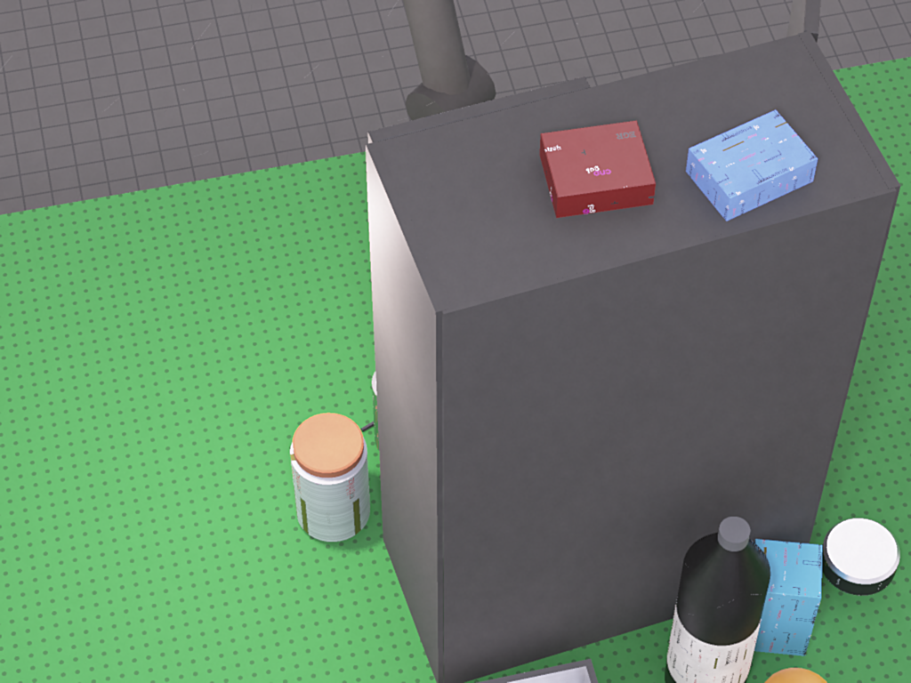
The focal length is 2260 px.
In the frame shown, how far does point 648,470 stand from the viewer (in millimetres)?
2210

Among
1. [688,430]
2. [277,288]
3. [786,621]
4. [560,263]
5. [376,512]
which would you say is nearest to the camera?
[560,263]

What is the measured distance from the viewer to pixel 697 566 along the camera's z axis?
2.237 metres

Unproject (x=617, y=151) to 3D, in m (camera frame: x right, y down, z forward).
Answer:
(0.140, -0.164, 1.949)

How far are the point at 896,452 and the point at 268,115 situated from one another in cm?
168.9

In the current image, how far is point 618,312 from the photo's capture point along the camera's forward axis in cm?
197.1

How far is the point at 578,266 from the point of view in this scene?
1914 mm

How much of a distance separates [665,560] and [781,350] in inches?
13.85

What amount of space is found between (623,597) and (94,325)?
2.447 feet

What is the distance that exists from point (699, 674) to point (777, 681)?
0.279ft

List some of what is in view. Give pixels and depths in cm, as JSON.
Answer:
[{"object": "bottle", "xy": [718, 607], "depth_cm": 223.4}, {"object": "box", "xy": [790, 597], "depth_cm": 236.3}]

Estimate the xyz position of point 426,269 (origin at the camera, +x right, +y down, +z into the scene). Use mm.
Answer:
(-24, -60, 1911)

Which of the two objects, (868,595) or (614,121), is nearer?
(614,121)

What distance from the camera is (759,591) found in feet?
7.342

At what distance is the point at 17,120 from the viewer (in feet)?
13.046

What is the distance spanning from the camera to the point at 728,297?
2010 mm

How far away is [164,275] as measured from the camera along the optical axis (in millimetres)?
2764

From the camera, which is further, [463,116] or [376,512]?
[376,512]
